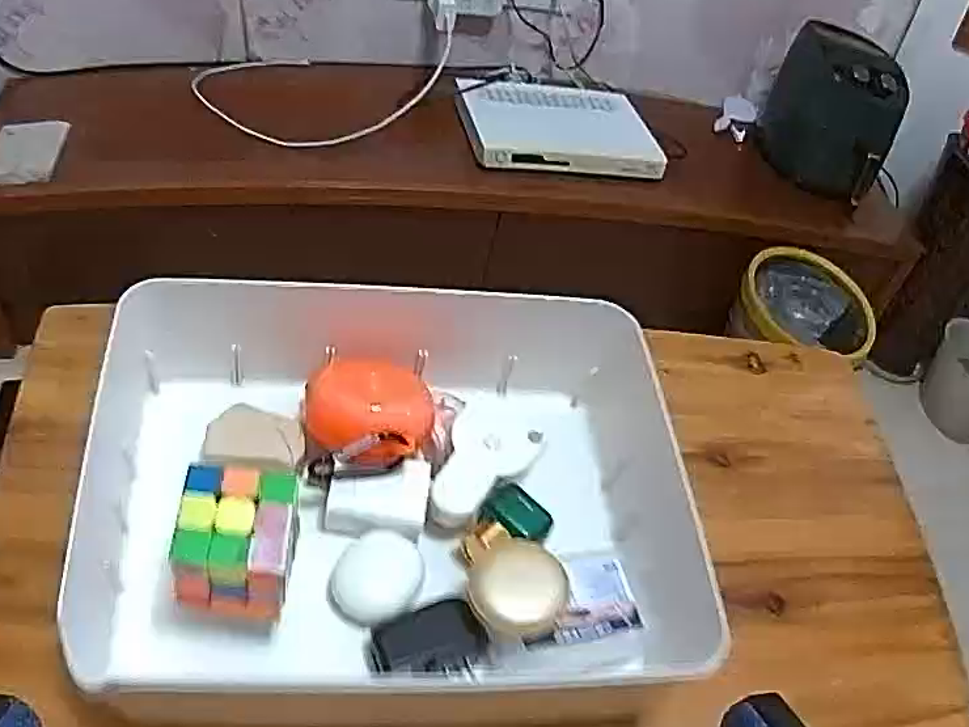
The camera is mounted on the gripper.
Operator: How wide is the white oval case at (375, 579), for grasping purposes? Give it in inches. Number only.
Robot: 1.8
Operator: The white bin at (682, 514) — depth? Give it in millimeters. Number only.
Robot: 401
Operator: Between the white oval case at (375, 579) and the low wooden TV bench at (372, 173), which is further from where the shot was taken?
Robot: low wooden TV bench
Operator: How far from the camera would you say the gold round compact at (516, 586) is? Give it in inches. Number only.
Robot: 15.6
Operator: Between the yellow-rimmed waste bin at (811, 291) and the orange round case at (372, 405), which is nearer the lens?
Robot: orange round case
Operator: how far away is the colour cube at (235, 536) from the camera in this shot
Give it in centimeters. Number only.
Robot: 36.3
